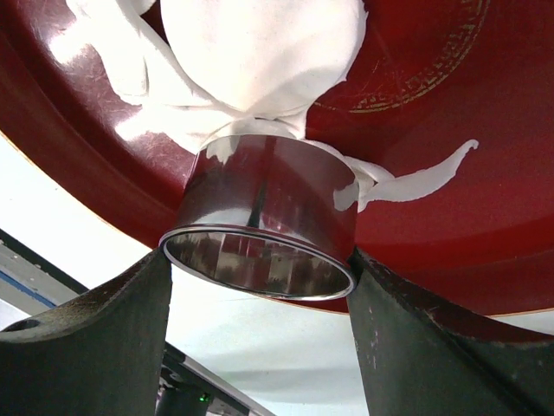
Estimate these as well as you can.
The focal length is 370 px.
What's the distance to the spot at (x=522, y=307) from the camera position (metres)?
Answer: Roughly 0.177m
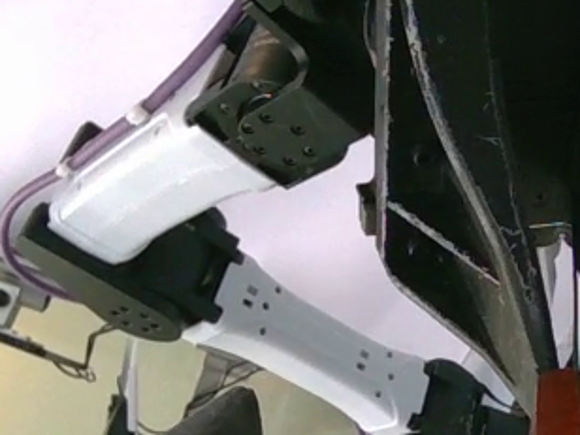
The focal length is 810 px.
What's the distance to the spot at (x=185, y=6) from the camera position (metres)?
Answer: Roughly 0.865m
